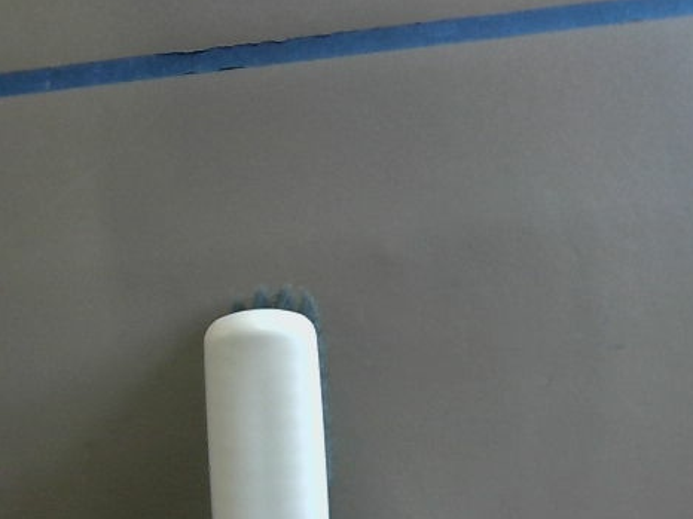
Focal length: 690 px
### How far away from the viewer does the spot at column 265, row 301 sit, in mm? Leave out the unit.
292

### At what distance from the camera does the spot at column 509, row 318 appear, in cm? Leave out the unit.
29.1

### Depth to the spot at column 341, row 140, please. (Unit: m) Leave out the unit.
0.293

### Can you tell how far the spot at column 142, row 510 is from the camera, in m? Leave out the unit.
0.291

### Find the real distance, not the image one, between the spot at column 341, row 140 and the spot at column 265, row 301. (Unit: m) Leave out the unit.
0.075

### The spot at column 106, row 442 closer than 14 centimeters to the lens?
no

